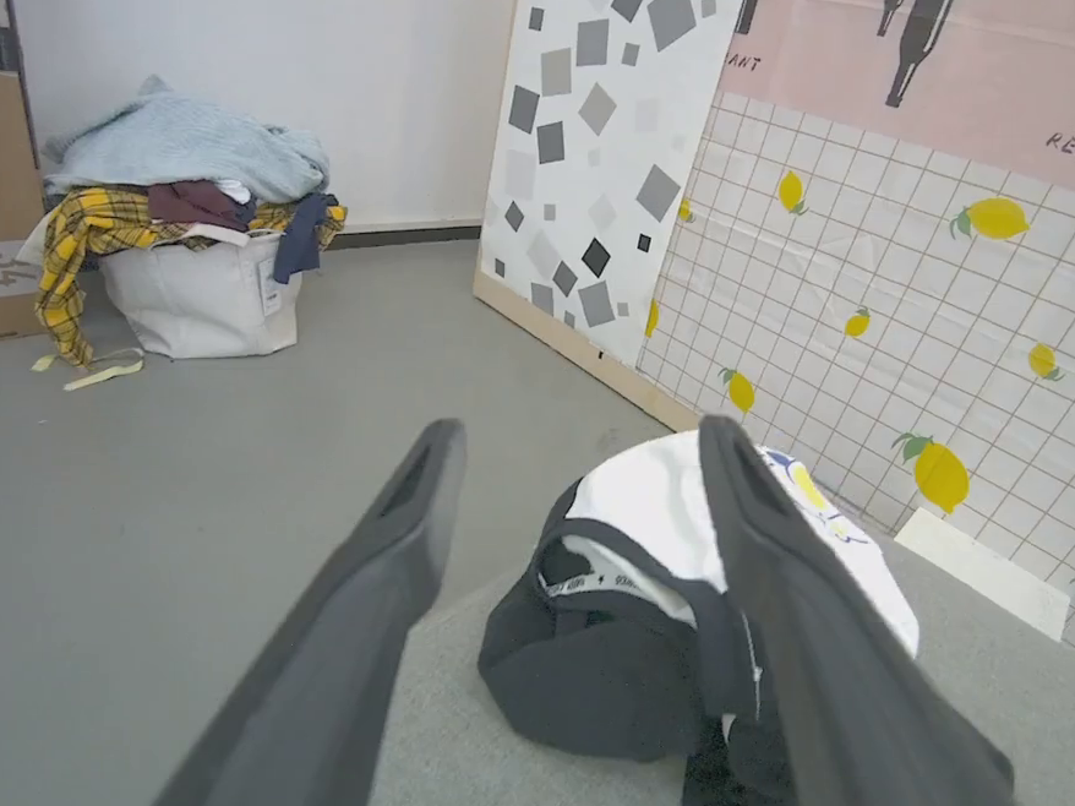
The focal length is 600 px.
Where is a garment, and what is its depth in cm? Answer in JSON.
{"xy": [165, 139], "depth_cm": 101.6}
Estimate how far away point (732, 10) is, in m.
0.967
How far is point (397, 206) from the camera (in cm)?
183.0
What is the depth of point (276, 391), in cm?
116.9
